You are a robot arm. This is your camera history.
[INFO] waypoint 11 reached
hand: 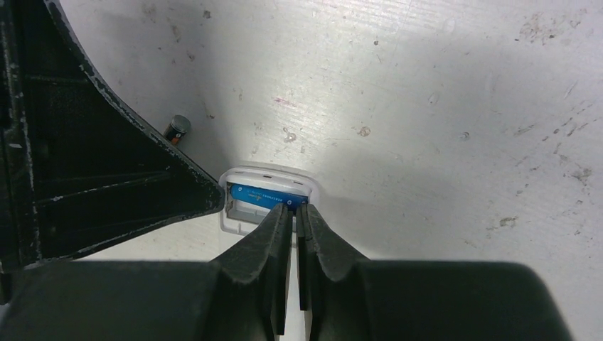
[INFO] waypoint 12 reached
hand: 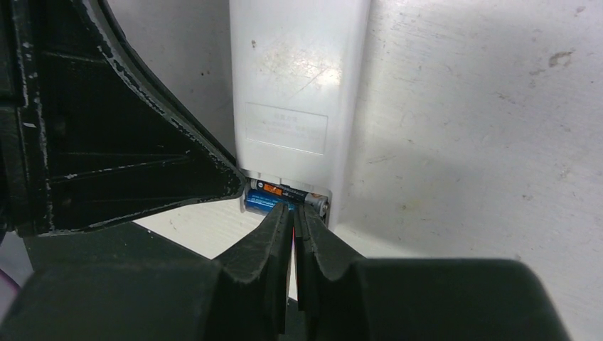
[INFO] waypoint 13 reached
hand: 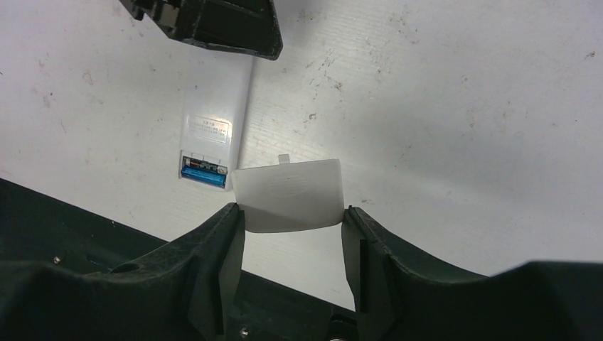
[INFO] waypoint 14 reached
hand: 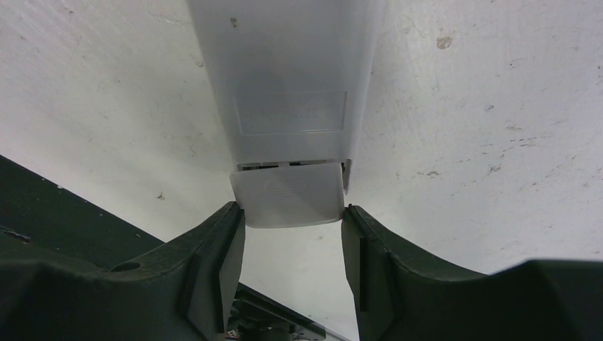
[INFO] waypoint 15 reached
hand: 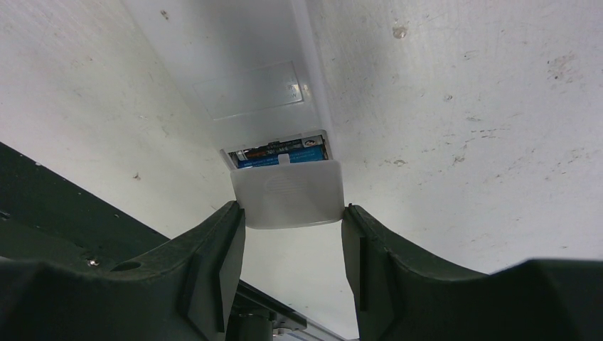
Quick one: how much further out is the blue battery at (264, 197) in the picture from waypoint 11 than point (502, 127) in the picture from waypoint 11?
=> 3 centimetres
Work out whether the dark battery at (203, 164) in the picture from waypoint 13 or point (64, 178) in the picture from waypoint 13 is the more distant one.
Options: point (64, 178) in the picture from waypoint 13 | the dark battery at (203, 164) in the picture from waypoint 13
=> point (64, 178) in the picture from waypoint 13
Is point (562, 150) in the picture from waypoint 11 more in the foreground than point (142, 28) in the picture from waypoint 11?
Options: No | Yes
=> Yes
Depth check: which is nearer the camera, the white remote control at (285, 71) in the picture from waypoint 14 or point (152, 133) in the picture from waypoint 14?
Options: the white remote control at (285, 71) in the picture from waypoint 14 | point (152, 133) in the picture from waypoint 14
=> the white remote control at (285, 71) in the picture from waypoint 14
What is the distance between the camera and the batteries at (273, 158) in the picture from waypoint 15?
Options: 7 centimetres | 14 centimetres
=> 14 centimetres
